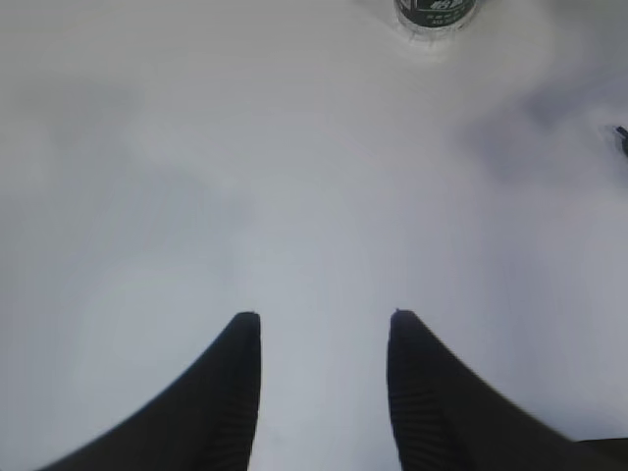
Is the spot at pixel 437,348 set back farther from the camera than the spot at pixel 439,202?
no

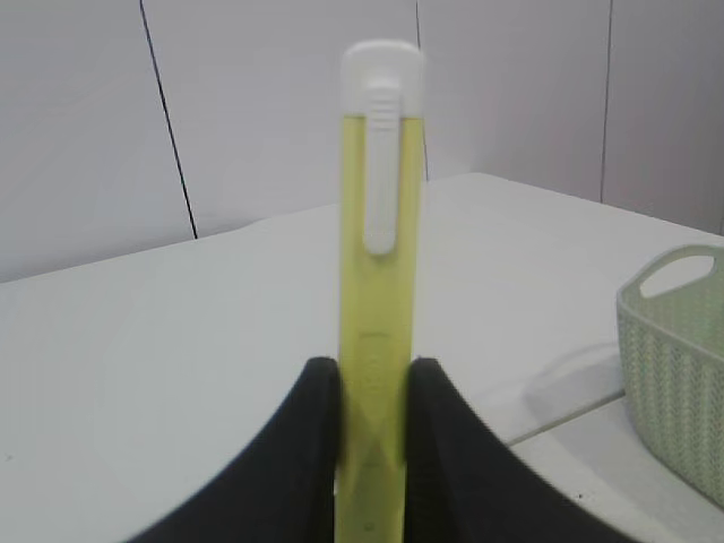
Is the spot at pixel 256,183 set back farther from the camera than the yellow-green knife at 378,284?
yes

